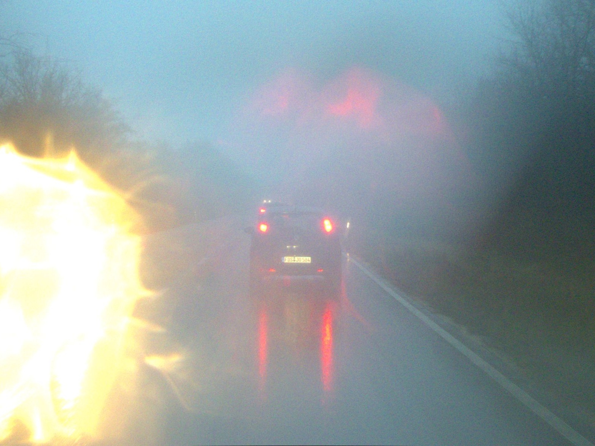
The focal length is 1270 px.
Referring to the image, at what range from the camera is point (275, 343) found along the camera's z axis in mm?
22030

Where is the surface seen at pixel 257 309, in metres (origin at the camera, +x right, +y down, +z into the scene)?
(-0.68, 1.47, 21.79)

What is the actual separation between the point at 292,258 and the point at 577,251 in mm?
10622

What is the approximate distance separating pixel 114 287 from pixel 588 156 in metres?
11.3

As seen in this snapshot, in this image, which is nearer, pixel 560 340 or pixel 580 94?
pixel 560 340

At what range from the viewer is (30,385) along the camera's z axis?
1030cm

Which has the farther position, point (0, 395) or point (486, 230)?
point (486, 230)

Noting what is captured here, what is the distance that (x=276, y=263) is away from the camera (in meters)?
22.0

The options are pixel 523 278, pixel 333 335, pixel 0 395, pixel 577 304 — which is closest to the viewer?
pixel 0 395

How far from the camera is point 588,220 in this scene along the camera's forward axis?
28431 millimetres

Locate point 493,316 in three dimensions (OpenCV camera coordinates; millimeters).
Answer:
(2490, 1185, 16216)

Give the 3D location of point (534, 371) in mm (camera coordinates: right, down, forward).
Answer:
(2177, 1350, 11689)

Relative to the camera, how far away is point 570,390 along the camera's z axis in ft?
33.9

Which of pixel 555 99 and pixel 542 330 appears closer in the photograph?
pixel 542 330

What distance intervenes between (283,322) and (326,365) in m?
1.05

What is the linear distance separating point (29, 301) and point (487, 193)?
70.9ft

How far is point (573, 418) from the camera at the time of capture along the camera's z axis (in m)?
9.13

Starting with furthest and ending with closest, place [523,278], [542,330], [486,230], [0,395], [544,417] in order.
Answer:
[486,230] → [523,278] → [542,330] → [0,395] → [544,417]

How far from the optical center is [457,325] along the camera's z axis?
16.3 meters

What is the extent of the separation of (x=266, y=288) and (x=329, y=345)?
1.46 m

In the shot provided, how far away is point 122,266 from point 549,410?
1419 cm

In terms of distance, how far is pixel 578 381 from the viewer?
35.2 feet

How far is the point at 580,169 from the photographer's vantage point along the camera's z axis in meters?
27.9
